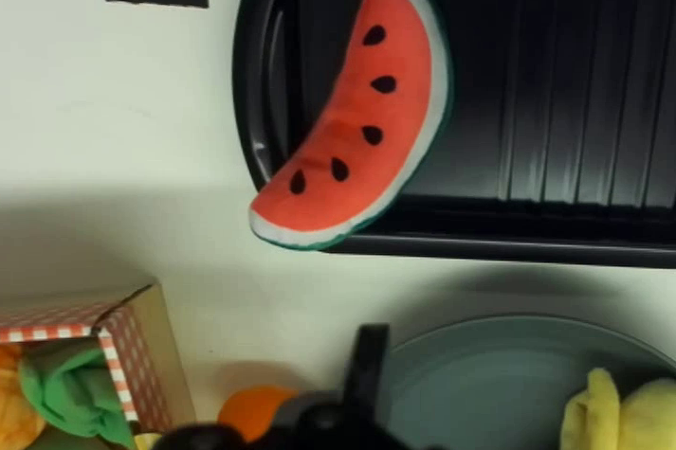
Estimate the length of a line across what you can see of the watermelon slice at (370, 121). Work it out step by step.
Physical size ≈ 4.9 cm
Opposite edges: (328, 100), (427, 150)
Size in the image = √((427 − 328)² + (150 − 100)²) = 111 px
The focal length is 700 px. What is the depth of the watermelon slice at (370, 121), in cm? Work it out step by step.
Distance = focal length × physical size / size in the image = 700 × 4.9 / 111 = 30.9 cm
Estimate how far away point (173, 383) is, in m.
0.378
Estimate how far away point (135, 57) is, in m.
0.345
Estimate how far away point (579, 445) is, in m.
0.366
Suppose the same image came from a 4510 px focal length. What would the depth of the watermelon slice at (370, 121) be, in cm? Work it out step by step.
Distance = focal length × physical size / size in the image = 4510 × 4.9 / 111 = 199.1 cm
